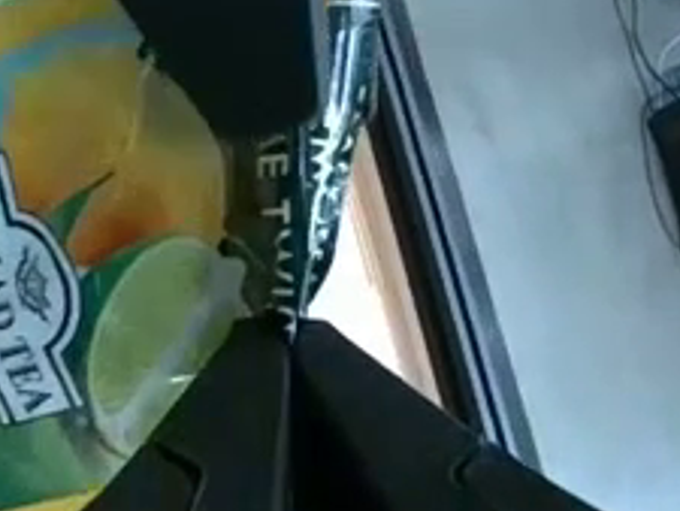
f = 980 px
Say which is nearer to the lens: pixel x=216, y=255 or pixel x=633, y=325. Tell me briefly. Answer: From the camera's viewpoint, the closer of pixel x=216, y=255 and pixel x=633, y=325 is pixel x=216, y=255.
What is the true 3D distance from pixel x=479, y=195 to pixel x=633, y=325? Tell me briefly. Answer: The actual distance between pixel x=479, y=195 and pixel x=633, y=325 is close to 0.56 m.
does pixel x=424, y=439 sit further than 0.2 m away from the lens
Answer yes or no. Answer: No.
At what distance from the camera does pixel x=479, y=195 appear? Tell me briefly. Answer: In this image, the depth of pixel x=479, y=195 is roughly 2.16 m.
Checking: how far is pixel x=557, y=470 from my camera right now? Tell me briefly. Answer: The distance between the lens and pixel x=557, y=470 is 2.04 m.
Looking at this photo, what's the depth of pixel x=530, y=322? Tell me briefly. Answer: The estimated depth of pixel x=530, y=322 from the camera is 2.14 m.
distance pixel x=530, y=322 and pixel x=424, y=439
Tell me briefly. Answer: Pixel x=424, y=439 lies at a distance from pixel x=530, y=322 of about 2.10 m.
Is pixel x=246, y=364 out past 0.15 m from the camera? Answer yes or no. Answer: No.
